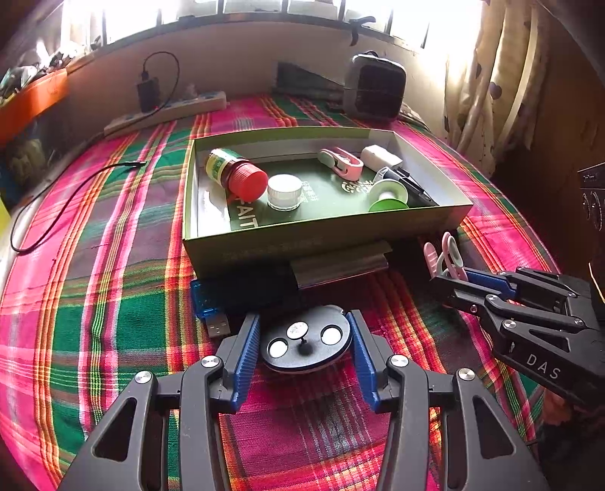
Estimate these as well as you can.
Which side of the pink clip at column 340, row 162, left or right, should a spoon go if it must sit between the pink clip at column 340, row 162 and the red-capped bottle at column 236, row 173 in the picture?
Left
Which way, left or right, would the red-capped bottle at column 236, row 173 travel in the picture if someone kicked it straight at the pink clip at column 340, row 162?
Right
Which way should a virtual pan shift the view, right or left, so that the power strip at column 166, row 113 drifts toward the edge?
Right
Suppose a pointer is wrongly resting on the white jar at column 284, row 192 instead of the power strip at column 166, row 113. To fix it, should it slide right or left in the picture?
Left
